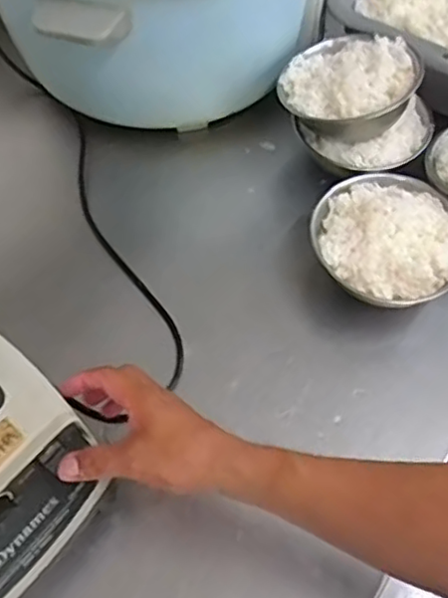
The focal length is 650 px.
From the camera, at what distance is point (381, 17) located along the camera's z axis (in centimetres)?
82.6

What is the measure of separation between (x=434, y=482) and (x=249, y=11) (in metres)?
0.58

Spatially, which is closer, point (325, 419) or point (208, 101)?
point (325, 419)

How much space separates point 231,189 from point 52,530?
0.46m

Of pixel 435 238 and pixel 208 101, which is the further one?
pixel 208 101

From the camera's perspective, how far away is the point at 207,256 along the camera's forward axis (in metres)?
0.78

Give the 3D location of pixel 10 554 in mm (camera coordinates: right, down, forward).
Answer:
(-161, 193, 530)

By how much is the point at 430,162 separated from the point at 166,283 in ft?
1.11

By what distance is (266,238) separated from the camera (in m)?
0.80

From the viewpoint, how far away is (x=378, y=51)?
2.445 ft

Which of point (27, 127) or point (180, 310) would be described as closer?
point (180, 310)

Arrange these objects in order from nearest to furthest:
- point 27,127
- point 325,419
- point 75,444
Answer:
point 75,444, point 325,419, point 27,127

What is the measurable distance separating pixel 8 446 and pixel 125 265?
31.1 centimetres

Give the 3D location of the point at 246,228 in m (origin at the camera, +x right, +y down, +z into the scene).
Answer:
(0.029, -0.090, 0.807)

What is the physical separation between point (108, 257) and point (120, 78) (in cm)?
23.0

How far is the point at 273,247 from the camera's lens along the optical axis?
2.586ft

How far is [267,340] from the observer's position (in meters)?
0.71

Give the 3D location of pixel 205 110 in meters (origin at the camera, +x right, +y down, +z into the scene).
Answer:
(-0.025, -0.257, 0.867)

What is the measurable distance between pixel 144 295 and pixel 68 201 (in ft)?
0.60

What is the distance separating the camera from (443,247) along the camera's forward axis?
0.67m

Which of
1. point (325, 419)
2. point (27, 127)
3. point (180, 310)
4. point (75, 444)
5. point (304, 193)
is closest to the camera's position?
point (75, 444)

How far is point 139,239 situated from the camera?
0.80m

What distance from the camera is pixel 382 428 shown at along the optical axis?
671 mm
